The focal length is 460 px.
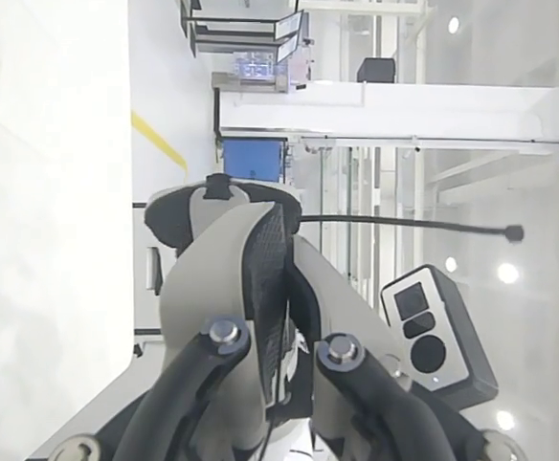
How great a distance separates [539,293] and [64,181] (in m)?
4.45

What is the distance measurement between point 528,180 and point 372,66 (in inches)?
73.53

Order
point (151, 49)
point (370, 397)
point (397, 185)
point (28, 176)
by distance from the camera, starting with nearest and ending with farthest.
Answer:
1. point (370, 397)
2. point (28, 176)
3. point (151, 49)
4. point (397, 185)

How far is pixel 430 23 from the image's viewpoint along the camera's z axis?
492.4 centimetres

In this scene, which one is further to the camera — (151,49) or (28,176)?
(151,49)

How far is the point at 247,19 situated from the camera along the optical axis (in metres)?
3.59

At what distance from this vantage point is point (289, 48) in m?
3.90

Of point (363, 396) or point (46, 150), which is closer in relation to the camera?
point (363, 396)

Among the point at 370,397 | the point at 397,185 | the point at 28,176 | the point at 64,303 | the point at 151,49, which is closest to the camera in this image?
the point at 370,397

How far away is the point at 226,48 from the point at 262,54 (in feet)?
1.16

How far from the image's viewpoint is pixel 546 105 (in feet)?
11.68

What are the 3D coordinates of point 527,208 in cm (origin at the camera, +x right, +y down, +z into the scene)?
(239.8, -20.7, 410.0)

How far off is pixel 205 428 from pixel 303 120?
13.544 ft

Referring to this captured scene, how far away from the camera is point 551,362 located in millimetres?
3828

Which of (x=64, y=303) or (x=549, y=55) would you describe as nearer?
(x=64, y=303)

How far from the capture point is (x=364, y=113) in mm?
3863

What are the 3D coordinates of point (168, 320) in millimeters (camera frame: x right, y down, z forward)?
(-26, 21, 100)

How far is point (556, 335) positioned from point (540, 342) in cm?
19.9

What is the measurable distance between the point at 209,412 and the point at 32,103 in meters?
0.37

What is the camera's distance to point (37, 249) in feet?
1.23

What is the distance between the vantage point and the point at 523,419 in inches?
162.52

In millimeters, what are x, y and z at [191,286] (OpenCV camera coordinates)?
(-20, 13, 100)

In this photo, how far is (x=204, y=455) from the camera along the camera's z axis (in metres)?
0.08
